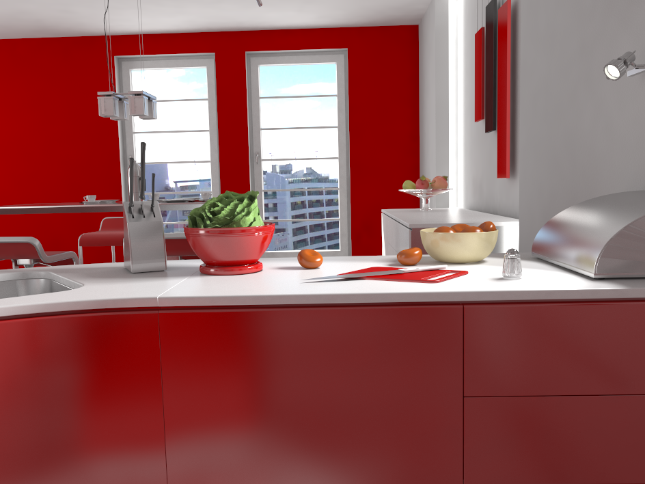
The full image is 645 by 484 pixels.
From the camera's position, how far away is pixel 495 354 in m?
1.19

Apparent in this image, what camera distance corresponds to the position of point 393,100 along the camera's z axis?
5.95m

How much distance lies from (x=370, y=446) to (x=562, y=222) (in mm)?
771

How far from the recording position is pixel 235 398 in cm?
121

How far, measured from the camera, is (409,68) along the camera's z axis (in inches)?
233

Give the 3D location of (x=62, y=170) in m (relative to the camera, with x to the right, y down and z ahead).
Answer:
(-2.62, -0.72, 6.08)

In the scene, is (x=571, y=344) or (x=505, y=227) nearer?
(x=571, y=344)

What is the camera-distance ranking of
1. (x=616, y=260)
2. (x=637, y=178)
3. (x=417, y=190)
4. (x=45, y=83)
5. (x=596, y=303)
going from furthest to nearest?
(x=45, y=83) > (x=417, y=190) > (x=637, y=178) > (x=616, y=260) > (x=596, y=303)

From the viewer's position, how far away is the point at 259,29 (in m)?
5.90

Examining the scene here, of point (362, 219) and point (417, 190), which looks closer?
point (417, 190)

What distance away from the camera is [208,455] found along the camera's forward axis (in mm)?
1223

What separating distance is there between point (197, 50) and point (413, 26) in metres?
2.12

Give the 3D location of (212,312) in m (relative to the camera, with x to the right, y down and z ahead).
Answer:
(-0.22, 0.14, 1.19)

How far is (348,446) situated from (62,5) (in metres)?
4.93

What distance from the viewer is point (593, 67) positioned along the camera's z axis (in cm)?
198

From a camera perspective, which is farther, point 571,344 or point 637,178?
point 637,178

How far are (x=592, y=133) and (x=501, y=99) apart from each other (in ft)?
5.55

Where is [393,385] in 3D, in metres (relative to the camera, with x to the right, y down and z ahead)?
(0.14, 0.29, 1.20)

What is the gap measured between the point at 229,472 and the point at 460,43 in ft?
14.7

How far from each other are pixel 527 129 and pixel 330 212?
3630 mm

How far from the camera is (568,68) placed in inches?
86.2

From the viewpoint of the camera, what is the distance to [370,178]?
6031 millimetres

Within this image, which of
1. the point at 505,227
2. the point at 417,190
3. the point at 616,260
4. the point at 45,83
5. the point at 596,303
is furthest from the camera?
the point at 45,83
